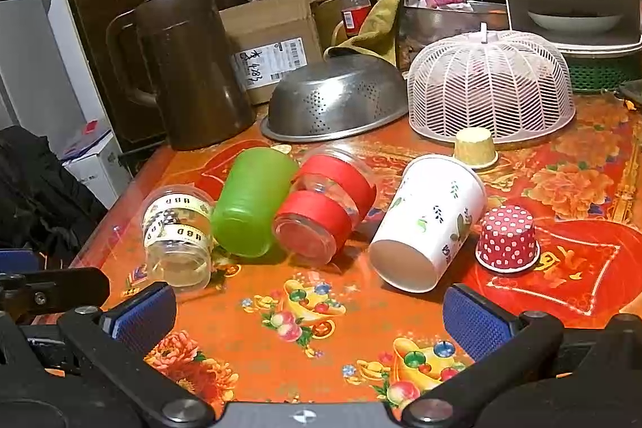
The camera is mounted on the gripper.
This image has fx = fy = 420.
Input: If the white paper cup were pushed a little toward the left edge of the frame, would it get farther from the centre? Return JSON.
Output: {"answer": "no"}
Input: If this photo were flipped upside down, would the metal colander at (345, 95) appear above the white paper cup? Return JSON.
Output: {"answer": "no"}
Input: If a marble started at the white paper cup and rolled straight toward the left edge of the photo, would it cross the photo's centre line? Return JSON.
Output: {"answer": "yes"}
